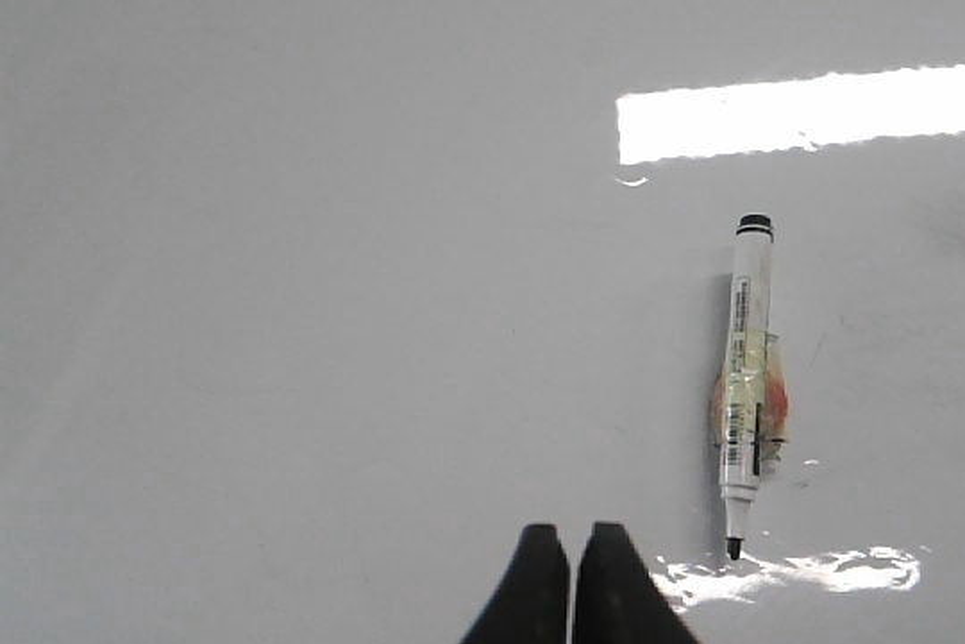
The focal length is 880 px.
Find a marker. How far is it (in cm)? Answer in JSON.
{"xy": [744, 362], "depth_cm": 34.1}
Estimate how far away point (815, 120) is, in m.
0.406
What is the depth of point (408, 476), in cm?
34.8
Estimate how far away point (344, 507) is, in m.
0.344
